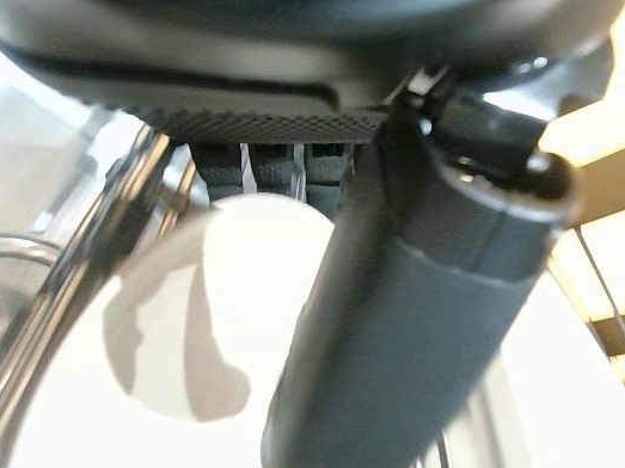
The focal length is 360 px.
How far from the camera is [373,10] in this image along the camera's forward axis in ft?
0.14

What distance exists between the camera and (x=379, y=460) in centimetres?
6.7

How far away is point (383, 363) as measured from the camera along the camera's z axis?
2.29 inches

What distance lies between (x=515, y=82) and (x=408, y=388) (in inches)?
1.94

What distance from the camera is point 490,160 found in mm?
54

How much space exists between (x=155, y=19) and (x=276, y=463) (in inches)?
3.12

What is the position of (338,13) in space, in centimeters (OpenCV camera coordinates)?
(0.3, -2.5, 4.4)

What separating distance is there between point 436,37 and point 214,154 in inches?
3.20

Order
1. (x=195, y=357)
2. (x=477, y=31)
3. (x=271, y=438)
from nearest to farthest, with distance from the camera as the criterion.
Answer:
(x=477, y=31) → (x=271, y=438) → (x=195, y=357)

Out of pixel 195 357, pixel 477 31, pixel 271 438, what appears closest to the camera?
pixel 477 31

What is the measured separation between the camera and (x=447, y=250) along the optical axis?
0.05 m

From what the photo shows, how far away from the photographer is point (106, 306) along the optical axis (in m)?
0.12

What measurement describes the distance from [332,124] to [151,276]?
87 millimetres

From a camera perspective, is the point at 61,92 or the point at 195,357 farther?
the point at 195,357

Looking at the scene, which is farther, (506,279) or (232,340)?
(232,340)

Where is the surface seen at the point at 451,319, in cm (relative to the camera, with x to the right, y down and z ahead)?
(2.1, 1.3, 5.4)

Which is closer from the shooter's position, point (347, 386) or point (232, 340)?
point (347, 386)

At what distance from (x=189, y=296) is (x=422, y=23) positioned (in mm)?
117

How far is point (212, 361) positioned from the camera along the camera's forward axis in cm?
13.6

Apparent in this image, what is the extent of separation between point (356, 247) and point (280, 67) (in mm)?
28

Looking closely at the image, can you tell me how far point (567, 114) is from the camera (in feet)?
0.18

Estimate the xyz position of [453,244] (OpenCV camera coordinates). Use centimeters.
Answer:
(1.9, 0.2, 4.9)

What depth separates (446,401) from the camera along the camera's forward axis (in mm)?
61
